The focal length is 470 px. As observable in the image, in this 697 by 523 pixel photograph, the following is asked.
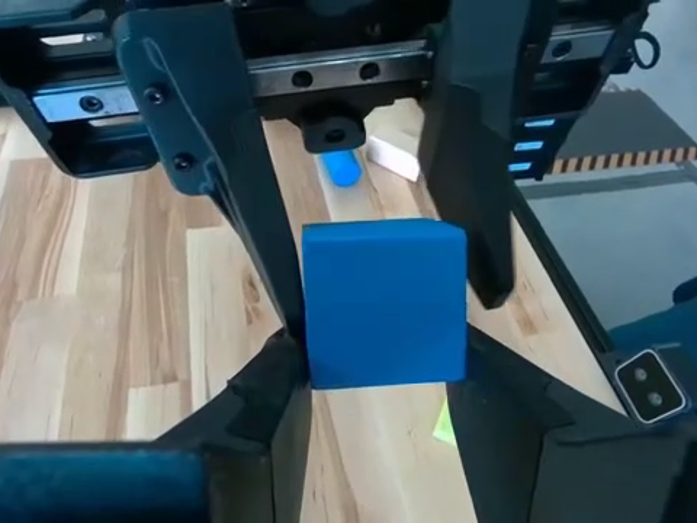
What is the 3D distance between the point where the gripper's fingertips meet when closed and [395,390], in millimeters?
248

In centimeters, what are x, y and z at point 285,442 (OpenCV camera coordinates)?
(-1.0, 2.7, 7.0)

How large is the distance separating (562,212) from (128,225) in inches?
64.12

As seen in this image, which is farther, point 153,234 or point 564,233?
point 564,233

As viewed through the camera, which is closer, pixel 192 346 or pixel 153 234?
pixel 192 346

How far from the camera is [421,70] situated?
0.13 m

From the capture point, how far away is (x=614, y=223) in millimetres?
1712

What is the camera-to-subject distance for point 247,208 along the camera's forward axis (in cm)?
10.9

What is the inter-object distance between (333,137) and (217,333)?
24.2cm

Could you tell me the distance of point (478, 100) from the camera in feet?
0.37

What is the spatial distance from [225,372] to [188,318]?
0.06 m

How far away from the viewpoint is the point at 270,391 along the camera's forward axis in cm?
7.1

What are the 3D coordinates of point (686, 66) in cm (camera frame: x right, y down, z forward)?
(174.9, -101.3, 247.8)

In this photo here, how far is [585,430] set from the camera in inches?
2.40

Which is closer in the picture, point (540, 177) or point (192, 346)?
point (192, 346)

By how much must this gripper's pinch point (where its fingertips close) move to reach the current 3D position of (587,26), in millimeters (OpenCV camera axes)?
(63, -88, 29)

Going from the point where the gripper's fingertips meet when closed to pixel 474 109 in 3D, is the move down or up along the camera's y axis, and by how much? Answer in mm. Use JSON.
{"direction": "up", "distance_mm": 56}

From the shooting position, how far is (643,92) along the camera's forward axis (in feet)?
7.50

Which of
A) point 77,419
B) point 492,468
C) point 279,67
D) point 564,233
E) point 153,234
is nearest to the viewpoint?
point 492,468

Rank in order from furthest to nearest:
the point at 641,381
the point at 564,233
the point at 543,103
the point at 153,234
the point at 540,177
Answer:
the point at 564,233, the point at 540,177, the point at 153,234, the point at 641,381, the point at 543,103

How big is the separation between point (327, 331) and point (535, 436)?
4.0 centimetres

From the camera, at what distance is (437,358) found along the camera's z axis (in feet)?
0.30

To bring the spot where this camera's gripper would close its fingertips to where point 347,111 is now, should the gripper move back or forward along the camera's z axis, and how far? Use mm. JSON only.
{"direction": "forward", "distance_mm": 36}

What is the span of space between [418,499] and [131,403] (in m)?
0.20

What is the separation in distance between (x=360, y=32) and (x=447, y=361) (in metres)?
0.09

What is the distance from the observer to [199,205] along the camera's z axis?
1.417ft

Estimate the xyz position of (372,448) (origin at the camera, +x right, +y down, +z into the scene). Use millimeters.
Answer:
(16, 126, 318)
